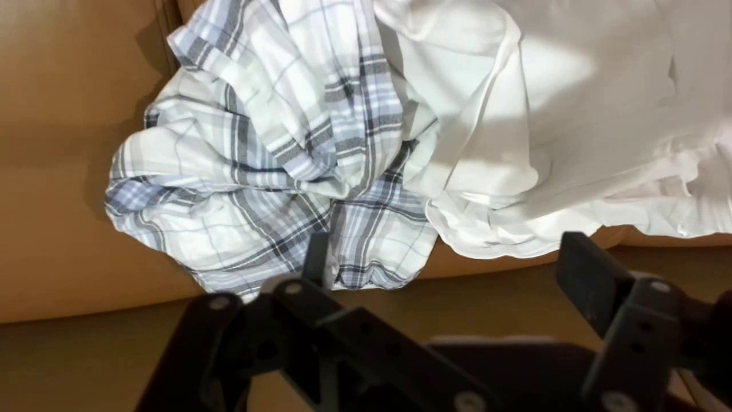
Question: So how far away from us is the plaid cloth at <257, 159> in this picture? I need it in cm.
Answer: The plaid cloth at <257, 159> sits about 32.0 cm away.

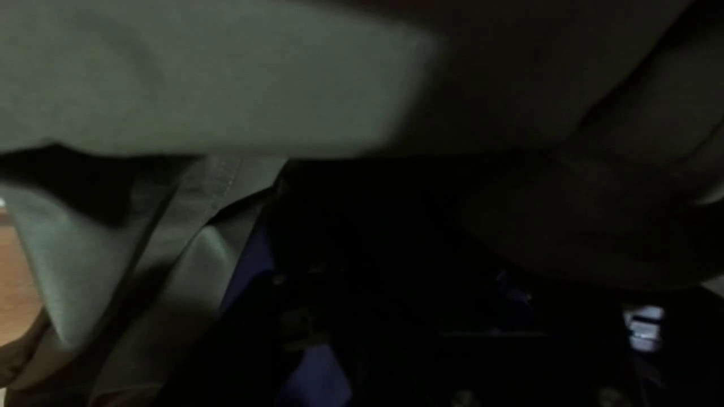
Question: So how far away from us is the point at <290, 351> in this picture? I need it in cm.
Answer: The point at <290, 351> sits about 11.5 cm away.

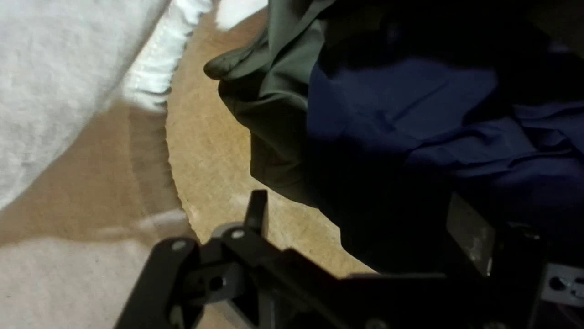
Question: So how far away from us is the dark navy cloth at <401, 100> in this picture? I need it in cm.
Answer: The dark navy cloth at <401, 100> sits about 20.2 cm away.

